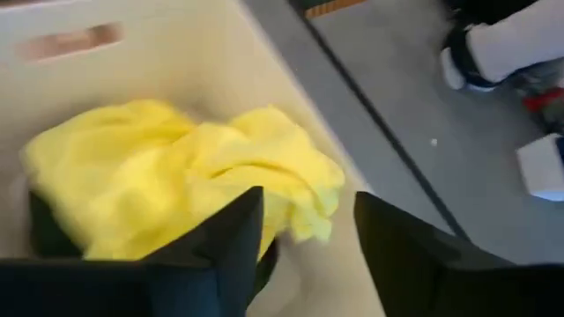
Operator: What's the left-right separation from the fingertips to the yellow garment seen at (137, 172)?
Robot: left 13.7 cm
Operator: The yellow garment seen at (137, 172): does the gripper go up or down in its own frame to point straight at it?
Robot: down
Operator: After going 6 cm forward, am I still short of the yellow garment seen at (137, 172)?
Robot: yes
